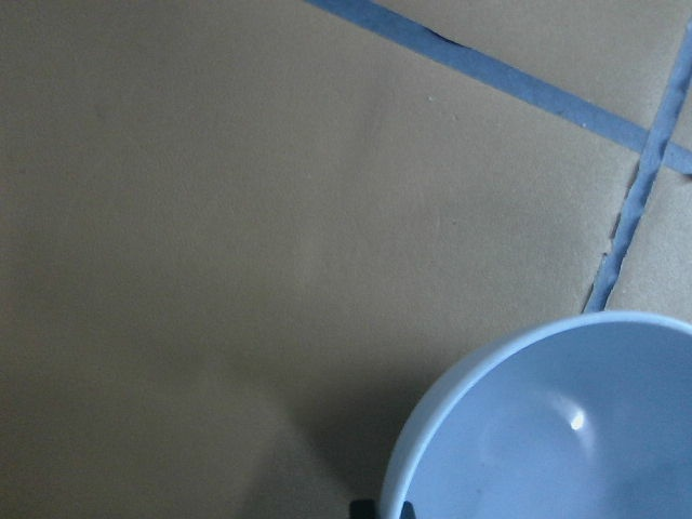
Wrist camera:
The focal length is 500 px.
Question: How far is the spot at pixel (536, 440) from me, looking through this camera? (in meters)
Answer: Approx. 0.19 meters

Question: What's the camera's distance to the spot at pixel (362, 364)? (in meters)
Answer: Approx. 0.19 meters

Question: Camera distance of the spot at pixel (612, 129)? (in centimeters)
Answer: Approx. 20 centimeters

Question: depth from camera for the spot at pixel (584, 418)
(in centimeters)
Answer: Approx. 19 centimeters

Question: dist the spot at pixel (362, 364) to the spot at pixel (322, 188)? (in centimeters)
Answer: Approx. 7 centimeters

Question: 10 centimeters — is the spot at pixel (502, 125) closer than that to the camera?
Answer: No

